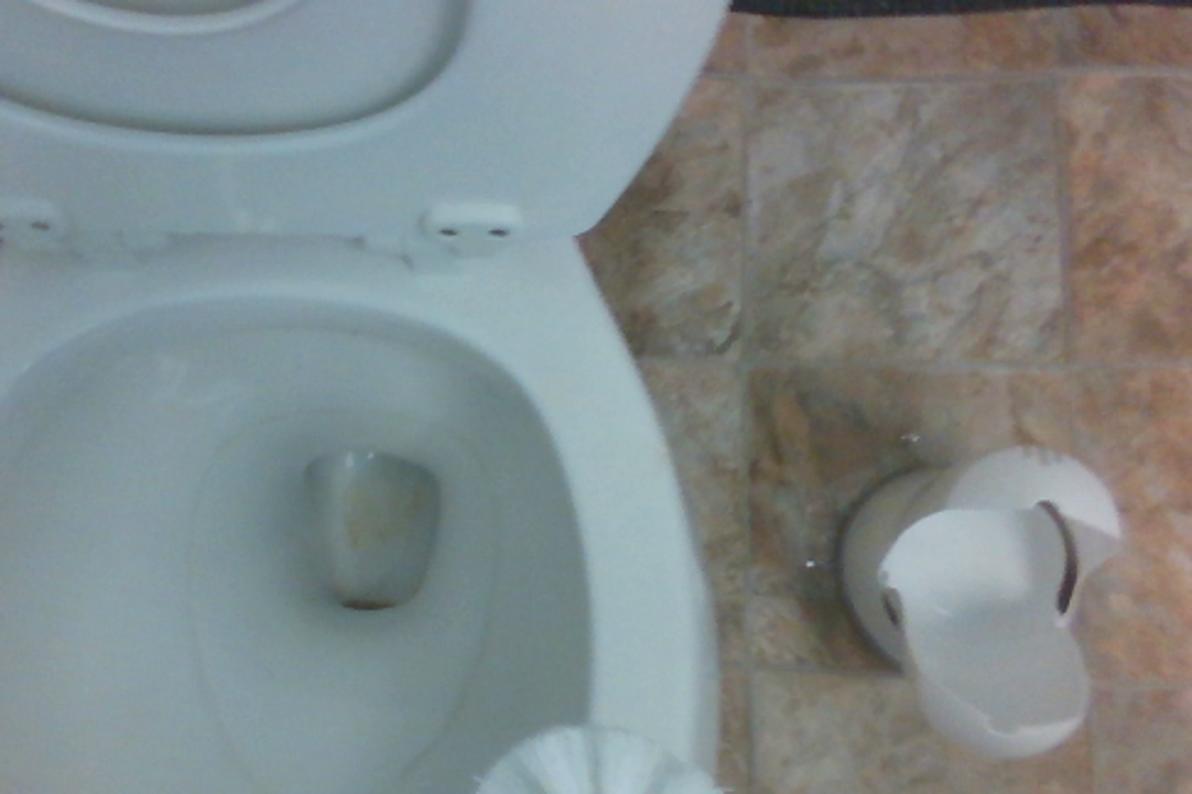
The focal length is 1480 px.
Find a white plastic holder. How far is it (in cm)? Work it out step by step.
Location: (972, 557)
Edge pixels: (943, 734), (999, 453)
Size in pixels = sqrt((999 - 943)**2 + (734 - 453)**2) = 287 px
Actual size ~ 14.6 cm
Distance from the camera = focal length * actual size / size in pixels = 1480 * 14.6 / 287 = 75.3 cm
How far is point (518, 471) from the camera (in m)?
0.679
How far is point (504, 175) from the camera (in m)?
0.533
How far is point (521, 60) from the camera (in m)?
0.471
